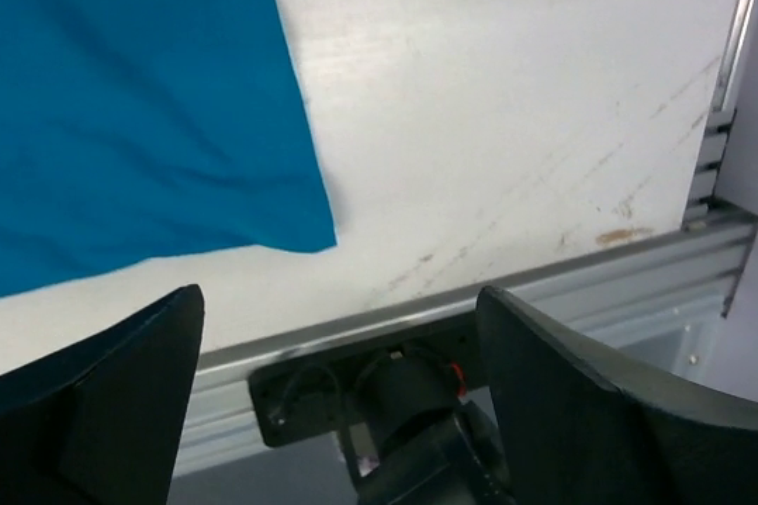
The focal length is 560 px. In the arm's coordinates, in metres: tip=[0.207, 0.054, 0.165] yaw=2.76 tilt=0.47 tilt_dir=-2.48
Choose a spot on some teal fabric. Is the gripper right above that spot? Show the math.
Teal fabric: pixel (94, 114)
Spot straight below the gripper: (264, 129)
Error right in the image ≈ -0.081 m
Error up in the image ≈ 0.014 m
Image right, in the arm's axes = (cos(yaw), sin(yaw)) = (cos(2.76), sin(2.76)) = (-0.928, 0.372)
Image up, in the arm's axes = (-sin(yaw), cos(yaw)) = (-0.372, -0.928)
Move = error right * image right + error up * image up = -0.081 * (-0.928, 0.372) + 0.014 * (-0.372, -0.928) = (0.070, -0.043) m
New position = tip + move = (0.207, 0.054) + (0.070, -0.043) = (0.277, 0.011) m
Distance to move = sqrt(0.070^2 + (-0.043)^2) = 0.082 m
Lined up (within 0.02 m)? 0.082 >= 0.02, so no
